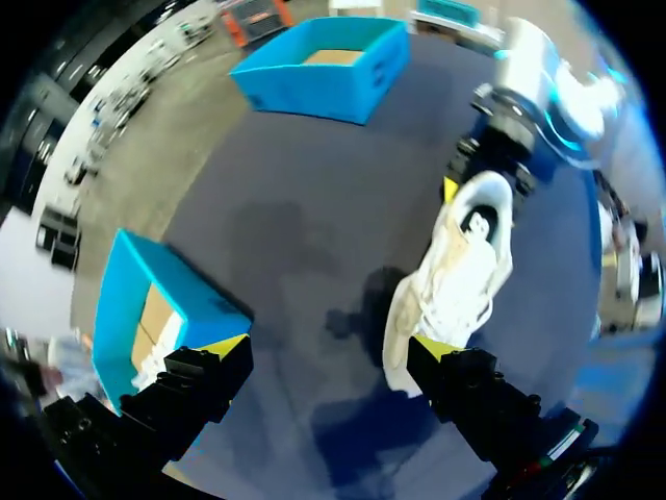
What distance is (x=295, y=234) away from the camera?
345 mm

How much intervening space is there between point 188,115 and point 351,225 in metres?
2.797

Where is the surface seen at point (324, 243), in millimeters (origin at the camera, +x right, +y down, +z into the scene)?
(-10, -18, 333)

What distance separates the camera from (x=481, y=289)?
0.196 metres

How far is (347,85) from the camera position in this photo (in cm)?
28.9

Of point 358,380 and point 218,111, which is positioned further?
point 218,111

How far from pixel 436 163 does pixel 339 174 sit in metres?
0.173

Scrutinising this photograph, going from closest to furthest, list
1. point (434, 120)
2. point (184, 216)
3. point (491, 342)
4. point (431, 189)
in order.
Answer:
point (491, 342)
point (431, 189)
point (434, 120)
point (184, 216)

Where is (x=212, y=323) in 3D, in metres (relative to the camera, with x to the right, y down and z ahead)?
(-0.145, 0.084, 0.234)

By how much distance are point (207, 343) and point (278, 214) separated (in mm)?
233

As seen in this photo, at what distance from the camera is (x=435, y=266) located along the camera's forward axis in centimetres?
21.2

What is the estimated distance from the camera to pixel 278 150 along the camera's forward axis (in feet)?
1.314

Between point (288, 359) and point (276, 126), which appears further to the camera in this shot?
point (276, 126)

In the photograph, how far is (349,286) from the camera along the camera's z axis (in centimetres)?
30.9

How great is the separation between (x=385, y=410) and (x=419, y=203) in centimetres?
31.8

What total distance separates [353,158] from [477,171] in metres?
0.210

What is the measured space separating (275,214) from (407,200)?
0.718 ft

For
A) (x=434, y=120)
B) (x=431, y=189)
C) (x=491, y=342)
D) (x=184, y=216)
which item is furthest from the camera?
(x=184, y=216)

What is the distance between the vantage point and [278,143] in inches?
16.02

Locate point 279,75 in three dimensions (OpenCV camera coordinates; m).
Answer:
(-0.098, -0.342, 0.307)

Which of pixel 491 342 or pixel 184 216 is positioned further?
pixel 184 216

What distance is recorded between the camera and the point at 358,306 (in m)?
0.300

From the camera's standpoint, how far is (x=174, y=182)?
4.843ft
